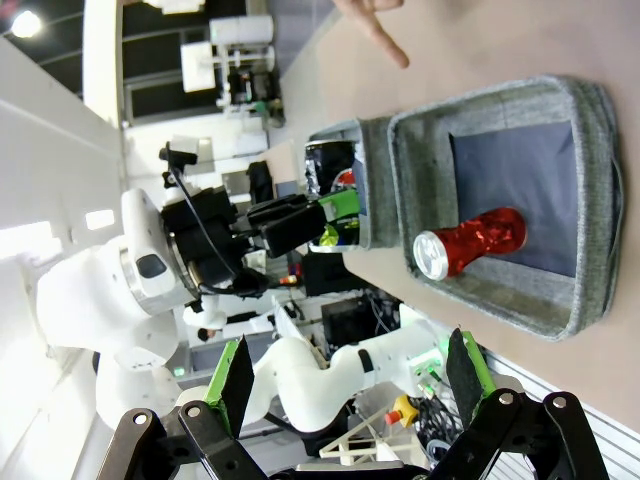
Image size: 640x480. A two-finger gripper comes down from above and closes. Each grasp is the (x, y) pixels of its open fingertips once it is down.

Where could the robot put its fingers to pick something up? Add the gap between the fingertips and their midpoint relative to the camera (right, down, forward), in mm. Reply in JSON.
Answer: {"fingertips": [[445, 216], [460, 283]], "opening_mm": 70, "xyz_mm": [139, 2, 357]}

